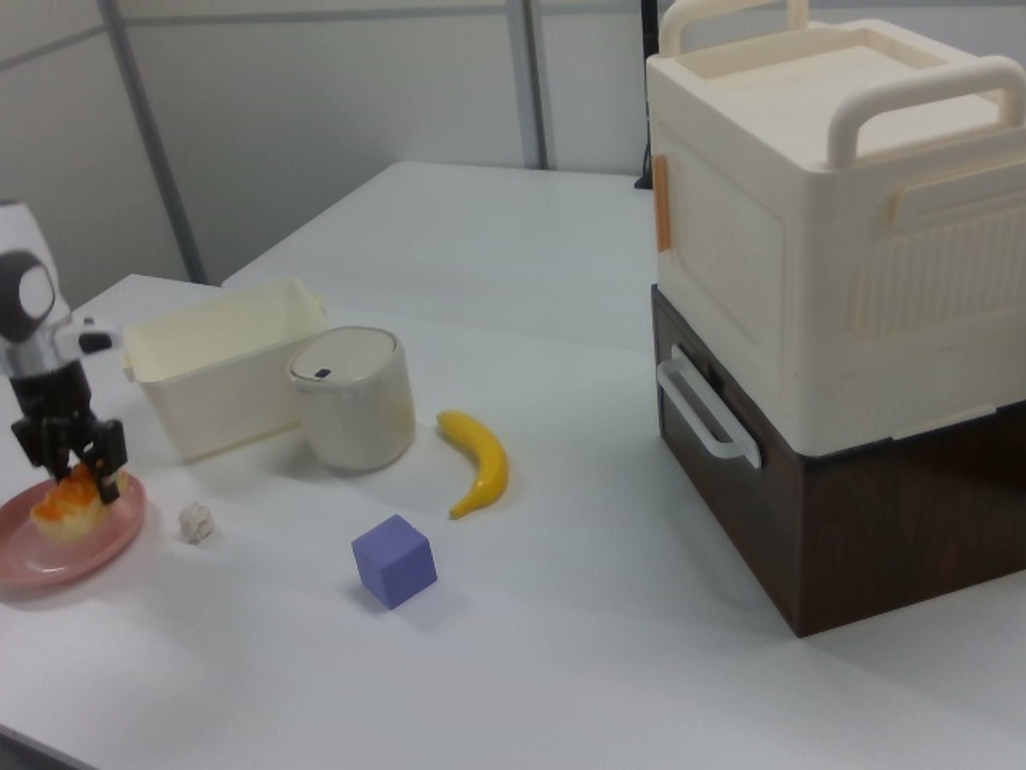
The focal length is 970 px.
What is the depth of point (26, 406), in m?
1.060
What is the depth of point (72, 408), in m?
1.071
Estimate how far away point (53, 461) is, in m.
1.123
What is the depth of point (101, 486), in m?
1.117
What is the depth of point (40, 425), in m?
1.105
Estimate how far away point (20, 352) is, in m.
1.021
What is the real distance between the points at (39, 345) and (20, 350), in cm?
1.9
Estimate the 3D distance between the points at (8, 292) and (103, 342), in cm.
15.1
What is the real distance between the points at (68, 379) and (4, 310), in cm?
15.8
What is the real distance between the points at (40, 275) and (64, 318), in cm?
8.3
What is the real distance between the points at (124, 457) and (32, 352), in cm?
15.9
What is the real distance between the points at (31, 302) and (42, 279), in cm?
3.6
